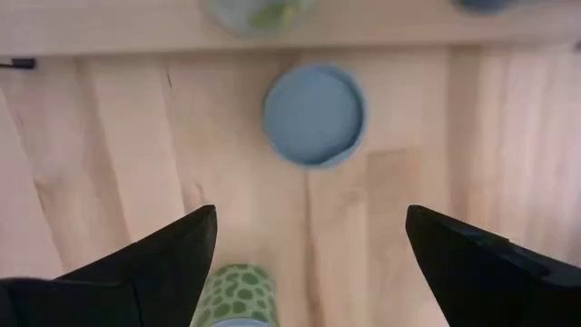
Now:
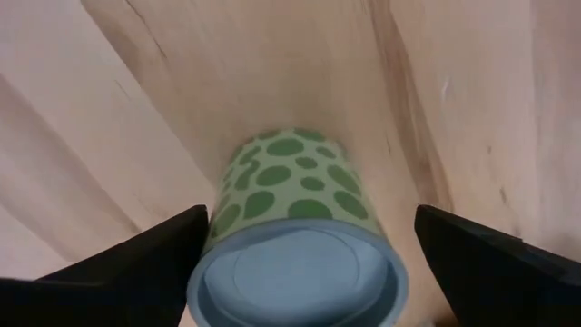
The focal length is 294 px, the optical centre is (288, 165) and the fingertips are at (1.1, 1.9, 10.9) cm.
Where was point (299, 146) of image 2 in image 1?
[256, 280]
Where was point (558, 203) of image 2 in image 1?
out of view
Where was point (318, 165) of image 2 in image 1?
[264, 294]
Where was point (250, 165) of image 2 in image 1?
[232, 283]
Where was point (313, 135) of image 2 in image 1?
[262, 274]
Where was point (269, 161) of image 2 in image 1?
[243, 285]
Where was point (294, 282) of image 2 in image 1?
out of view
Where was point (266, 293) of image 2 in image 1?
out of view
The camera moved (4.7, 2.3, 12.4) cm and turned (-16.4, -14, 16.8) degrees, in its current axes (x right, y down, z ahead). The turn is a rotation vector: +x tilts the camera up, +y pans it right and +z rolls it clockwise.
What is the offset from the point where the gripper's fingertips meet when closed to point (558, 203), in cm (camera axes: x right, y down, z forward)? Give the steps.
Same point in image 1: out of view, so can't triangulate
Depth by eye ≈ 15.8 cm
Right of the camera ≈ 14.7 cm
Down from the camera ≈ 2.0 cm
From the fingertips = (right, down, depth) - fingertips = (14.7, 2.0, 15.8) - (1.1, 1.9, 10.9) = (13.6, 0.1, 4.9) cm
If I closed now, would that point be between the fingertips? no
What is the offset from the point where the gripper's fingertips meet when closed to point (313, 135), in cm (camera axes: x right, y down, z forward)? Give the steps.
Same point in image 1: (262, 274)
Lens distortion: small
With the camera's turn undone = (262, 274) rotated by (16.4, 14, -16.8) degrees = (353, 179)
Parallax in y = 179 - 135 = 44 px
Pixels from centre = 179 - 165 = 14 px
Depth = (focal length × move down - pixels from centre × move ahead) / parallax = (294 × 2.3 - 14 × 12.4) / 44 = (676.2 - 173.6) / 44 = 502.6 / 44 = 11.4 cm
Right of the camera = (x - centre x) × depth / focal length = (313 - 288) × 11.4 / 294 = 1.0 cm
Down from the camera = (y - centre y) × depth / focal length = (135 - 165) × 11.4 / 294 = -1.2 cm
From the fingertips = (right, down, depth) - fingertips = (1.0, -1.2, 11.4) - (1.1, 1.9, 10.9) = (-0.1, -3.1, 0.5) cm
If I closed now, would that point be between the fingertips? no
